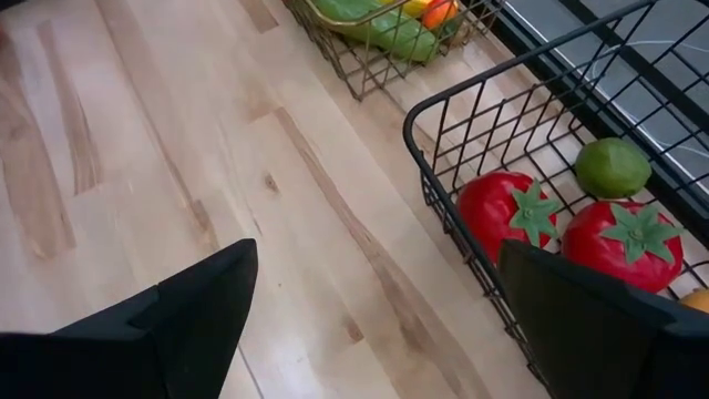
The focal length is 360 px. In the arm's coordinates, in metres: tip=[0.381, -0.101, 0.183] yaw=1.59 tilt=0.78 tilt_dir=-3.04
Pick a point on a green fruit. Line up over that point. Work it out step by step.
Green fruit: at (614, 171)
Where the gripper would land: (383, 317)
Offset right in the picture: about 0.179 m
Offset up in the picture: about 0.103 m
Picture right, in the arm's axes = (cos(yaw), sin(yaw)) = (cos(1.59), sin(1.59)) = (-0.019, 1.000)
Picture up, in the arm's axes = (-sin(yaw), cos(yaw)) = (-1.000, -0.019)
Move = offset right * picture right + offset up * picture up = 0.179 * (-0.019, 1.000) + 0.103 * (-1.000, -0.019) = (-0.106, 0.177) m
Target = tip + move = (0.381, -0.101) + (-0.106, 0.177) = (0.275, 0.076) m
Length of the move = sqrt((-0.106)^2 + 0.177^2) = 0.206 m
Already lined up (within 0.02 m)? 0.206 >= 0.02, so no
